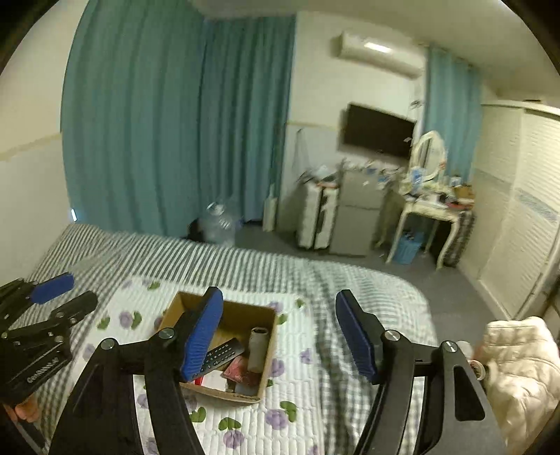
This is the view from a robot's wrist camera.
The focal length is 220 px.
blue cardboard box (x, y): Blue cardboard box not found
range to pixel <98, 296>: 0.43 metres
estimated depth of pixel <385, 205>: 1.98 metres
